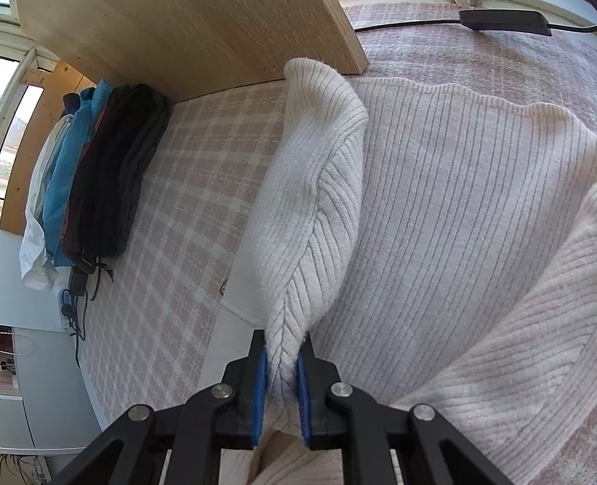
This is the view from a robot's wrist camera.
Prompt: Does the camera see the point at (364,350) at a greater distance than the point at (188,92)?
(A) No
(B) Yes
Response: A

Prompt: How far do you reckon the point at (214,279) is from the point at (239,336)?
(A) 65 millimetres
(B) 97 millimetres
Response: A

Prompt: Tell me if the point at (214,279) is nearer to the camera than 140 millimetres.
(A) No
(B) Yes
Response: A

Prompt: What's the camera depth reading for the point at (455,267)?
(A) 110 millimetres
(B) 69 millimetres
(C) 44 millimetres
Response: A

Prompt: For the point at (345,76) and the point at (373,249), whose distance to the camera is larger?
(A) the point at (373,249)
(B) the point at (345,76)
Response: B

